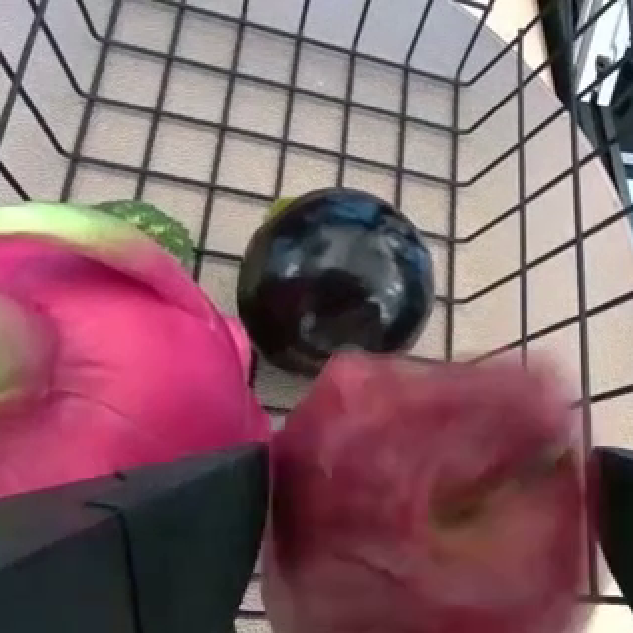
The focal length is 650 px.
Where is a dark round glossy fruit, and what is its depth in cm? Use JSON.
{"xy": [335, 287], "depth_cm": 19.8}
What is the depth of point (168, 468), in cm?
8.2
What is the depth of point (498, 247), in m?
0.291
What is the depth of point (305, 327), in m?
0.200
